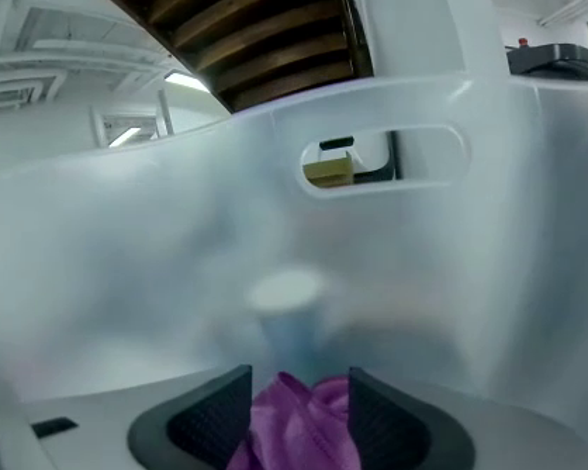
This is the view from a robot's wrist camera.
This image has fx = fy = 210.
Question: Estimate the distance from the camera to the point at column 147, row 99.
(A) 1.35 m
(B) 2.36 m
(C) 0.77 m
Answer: (B) 2.36 m

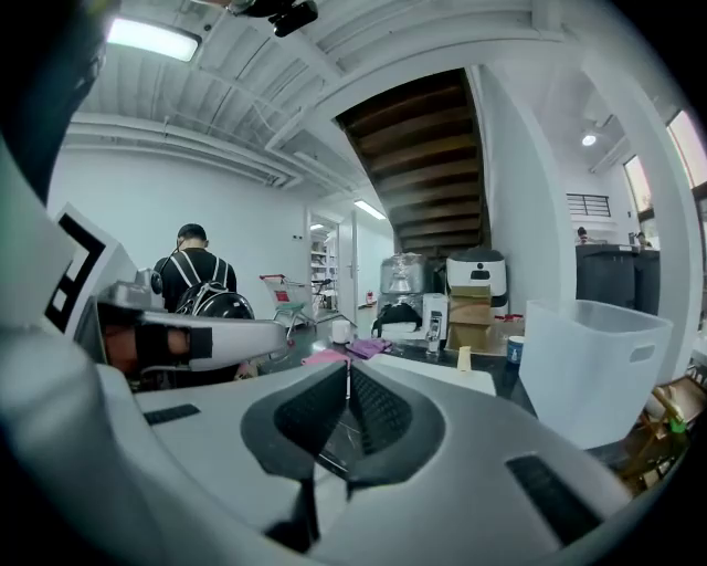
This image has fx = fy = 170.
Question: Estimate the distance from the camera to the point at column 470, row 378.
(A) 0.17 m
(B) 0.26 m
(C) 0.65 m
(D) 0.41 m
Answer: (D) 0.41 m

